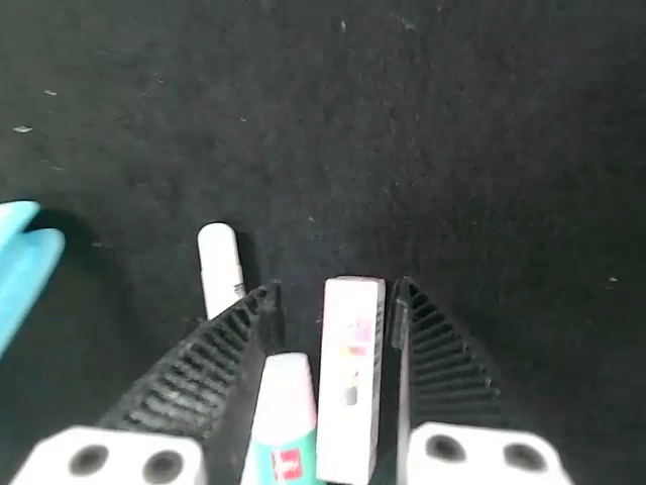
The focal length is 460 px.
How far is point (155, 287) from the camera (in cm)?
17.9
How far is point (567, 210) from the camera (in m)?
0.136
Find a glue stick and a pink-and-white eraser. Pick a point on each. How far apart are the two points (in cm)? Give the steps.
Glue stick: at (283, 428), depth ≈ 14.5 cm
Pink-and-white eraser: at (350, 373), depth ≈ 13.9 cm
Difference across the image ≈ 2.8 cm
Depth difference = 14.5 − 13.9 = 0.6 cm
Distance = √(difference across the image² + depth difference²) = √(2.8² + 0.6²) = 2.9 cm
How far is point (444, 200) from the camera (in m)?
0.147
